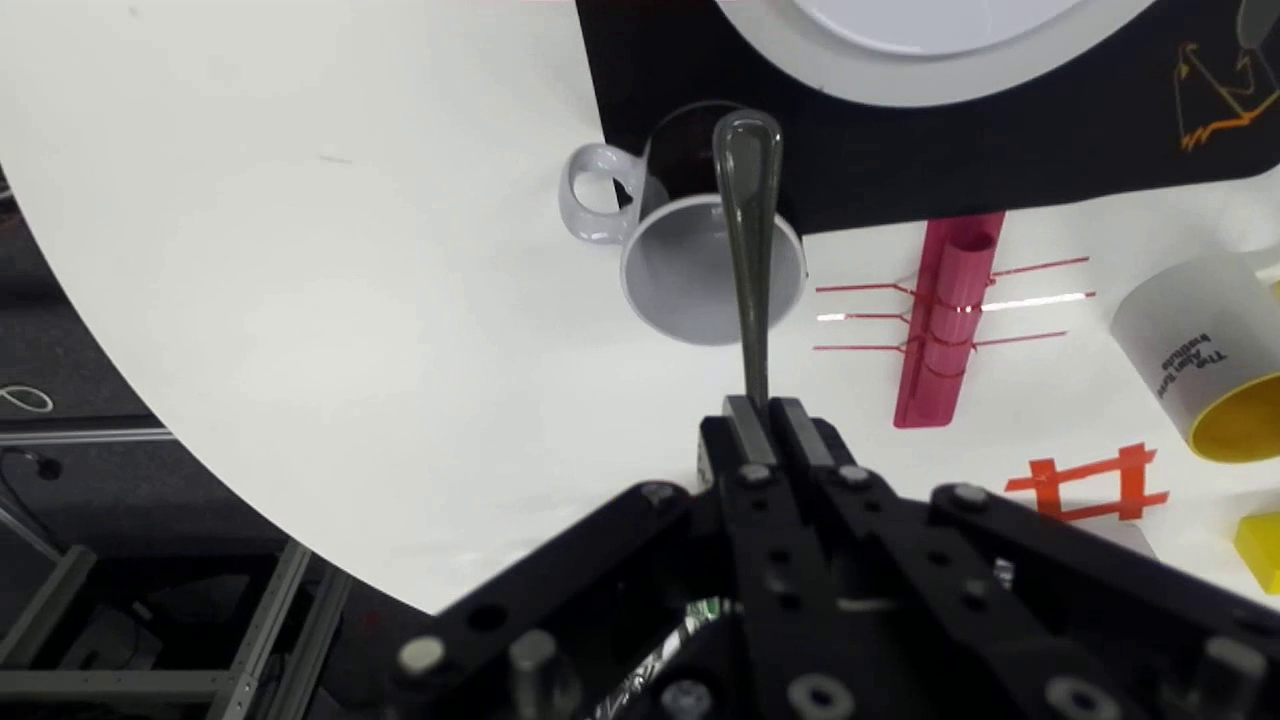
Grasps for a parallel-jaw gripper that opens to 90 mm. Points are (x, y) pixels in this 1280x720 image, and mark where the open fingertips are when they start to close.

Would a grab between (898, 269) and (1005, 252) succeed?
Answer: No

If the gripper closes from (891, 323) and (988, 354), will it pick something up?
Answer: Yes

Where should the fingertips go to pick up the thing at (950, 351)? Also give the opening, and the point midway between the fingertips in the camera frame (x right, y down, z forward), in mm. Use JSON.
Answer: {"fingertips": [[903, 343], [978, 337]], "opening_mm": 49, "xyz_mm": [212, -13, 469]}

